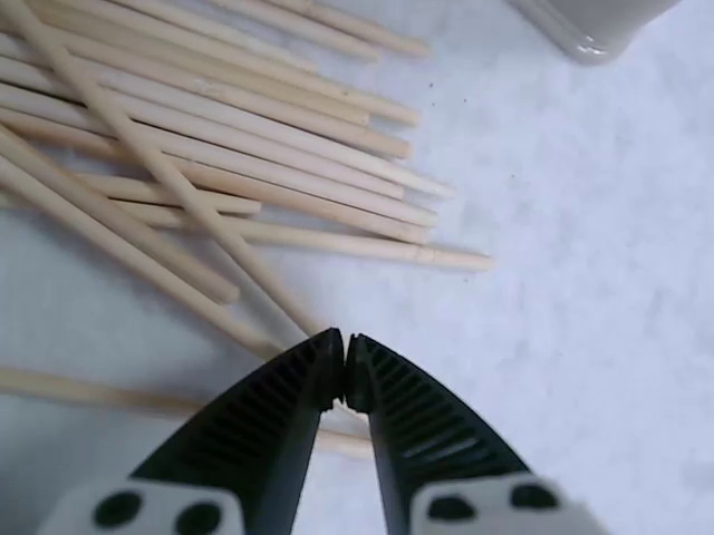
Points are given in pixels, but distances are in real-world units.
The Euclidean distance from pixel <249, 197> to pixel <529, 114> measures 9.7 cm.
The Euclidean distance from pixel <177, 297> to pixel <162, 174> measures 3.1 cm.
The Euclidean distance from pixel <266, 243> to pixel <502, 358> measures 8.2 cm.
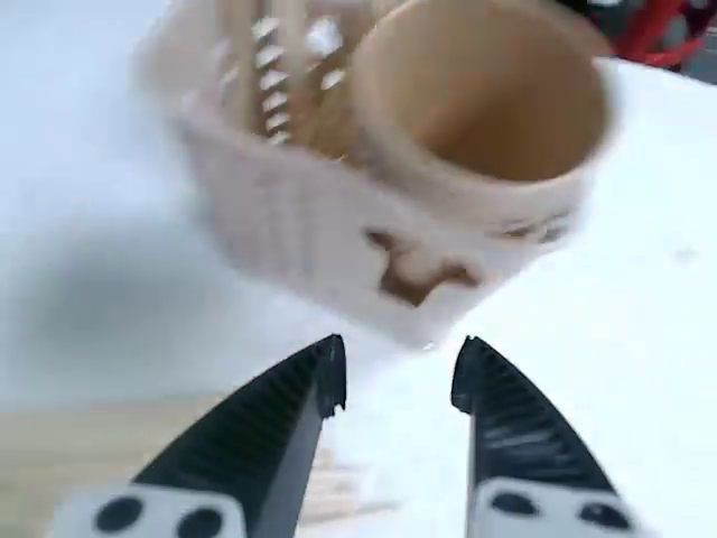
The Euclidean distance from pixel <16, 311> to pixel <29, 383> measures 4.0 cm.
The Euclidean distance from pixel <31, 96> to pixel <57, 36> measures 5.5 cm.
The Euclidean distance from pixel <523, 285> to pixel <327, 447> measures 15.1 cm.
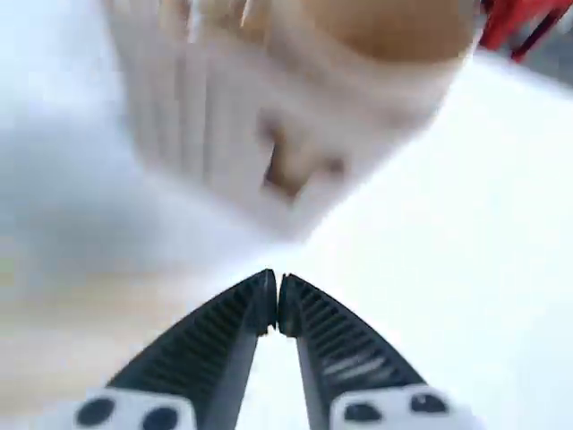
The Euclidean distance from pixel <6, 252> to pixel <336, 342> measures 23.5 cm.
The Euclidean distance from pixel <249, 348> to pixel <445, 383> measures 22.4 cm.
The Euclidean distance from pixel <442, 377> to pixel <468, 150> measures 19.1 cm.
